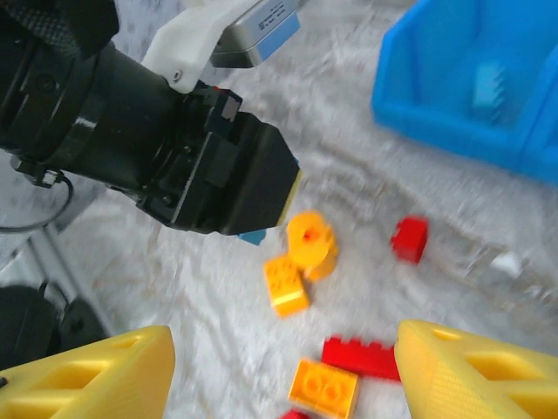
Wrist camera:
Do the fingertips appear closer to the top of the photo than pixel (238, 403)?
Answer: Yes.
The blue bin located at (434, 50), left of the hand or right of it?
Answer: Right.
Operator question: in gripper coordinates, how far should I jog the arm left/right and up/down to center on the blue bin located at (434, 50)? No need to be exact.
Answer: It's 18 centimeters right and 7 centimeters up.
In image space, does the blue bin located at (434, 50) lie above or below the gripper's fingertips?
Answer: The blue bin located at (434, 50) appears above the gripper's fingertips in the 2D image.
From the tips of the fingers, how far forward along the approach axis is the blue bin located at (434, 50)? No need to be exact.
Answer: 35 centimeters in the pointing direction.
